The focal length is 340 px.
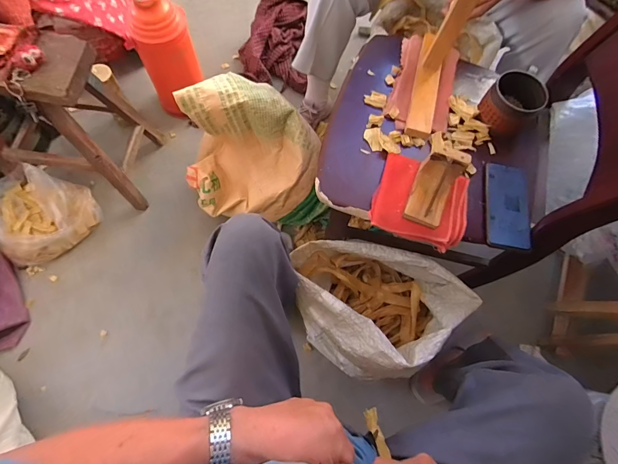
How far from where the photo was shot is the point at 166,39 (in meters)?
0.911

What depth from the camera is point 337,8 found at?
32.18 inches

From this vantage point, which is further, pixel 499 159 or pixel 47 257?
pixel 47 257

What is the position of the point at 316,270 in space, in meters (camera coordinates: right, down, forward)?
(0.017, 0.088, 0.770)

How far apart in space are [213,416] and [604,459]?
2.078 feet

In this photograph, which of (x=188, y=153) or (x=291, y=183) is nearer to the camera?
(x=291, y=183)

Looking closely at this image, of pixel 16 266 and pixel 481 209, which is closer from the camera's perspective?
pixel 481 209

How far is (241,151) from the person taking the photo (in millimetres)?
977

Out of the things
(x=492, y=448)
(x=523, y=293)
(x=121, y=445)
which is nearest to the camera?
(x=121, y=445)

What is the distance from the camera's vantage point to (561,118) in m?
0.671

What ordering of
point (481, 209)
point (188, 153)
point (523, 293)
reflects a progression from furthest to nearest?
point (188, 153)
point (523, 293)
point (481, 209)

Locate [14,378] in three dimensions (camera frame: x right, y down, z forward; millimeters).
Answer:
(-736, 364, 848)

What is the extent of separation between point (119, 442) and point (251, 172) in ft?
2.433

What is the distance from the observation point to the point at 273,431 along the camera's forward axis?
1.030 feet

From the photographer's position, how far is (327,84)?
1.048 meters

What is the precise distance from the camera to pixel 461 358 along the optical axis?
0.721m

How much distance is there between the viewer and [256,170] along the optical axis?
36.30 inches

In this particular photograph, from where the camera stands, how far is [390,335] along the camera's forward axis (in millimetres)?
843

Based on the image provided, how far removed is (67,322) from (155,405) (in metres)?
0.342

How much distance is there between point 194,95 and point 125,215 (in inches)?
20.04

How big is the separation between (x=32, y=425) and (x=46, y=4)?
3.622 ft

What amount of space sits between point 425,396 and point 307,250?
50.0cm

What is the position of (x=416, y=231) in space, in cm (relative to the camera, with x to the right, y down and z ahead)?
(18.6, -0.1, 58.7)
